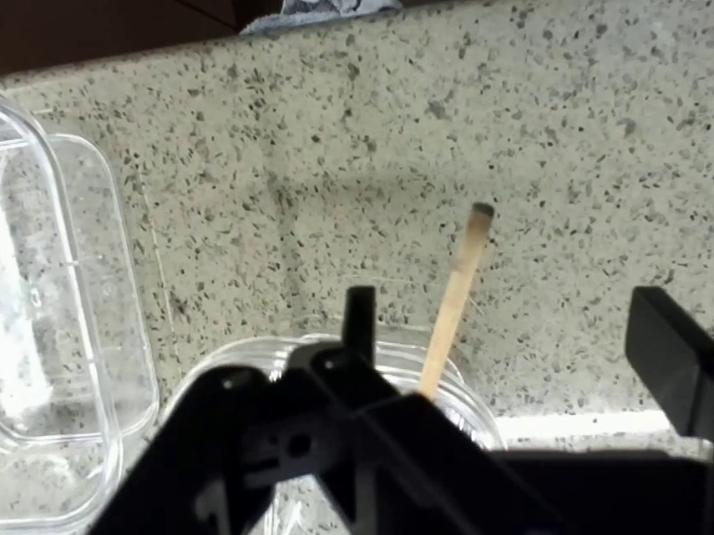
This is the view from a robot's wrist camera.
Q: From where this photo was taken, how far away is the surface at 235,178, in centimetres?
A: The camera sees the surface at 235,178 at a depth of 29.5 cm.
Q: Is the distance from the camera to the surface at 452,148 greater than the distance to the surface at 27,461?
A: no
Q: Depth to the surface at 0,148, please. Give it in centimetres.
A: The surface at 0,148 is at a depth of 31.8 cm.
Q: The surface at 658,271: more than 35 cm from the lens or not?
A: no
